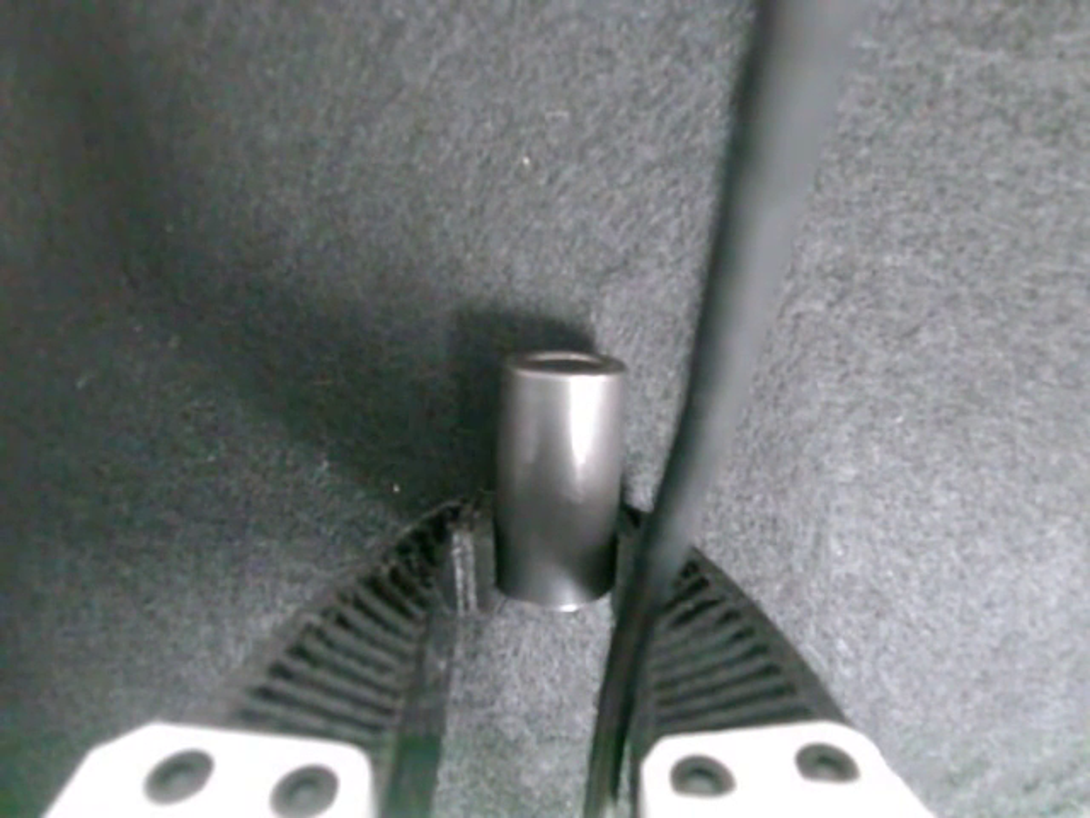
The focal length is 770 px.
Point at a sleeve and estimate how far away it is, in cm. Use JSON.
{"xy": [559, 460], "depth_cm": 12.5}
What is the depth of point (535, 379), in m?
0.12
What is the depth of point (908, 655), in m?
0.18
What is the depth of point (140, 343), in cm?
17.2
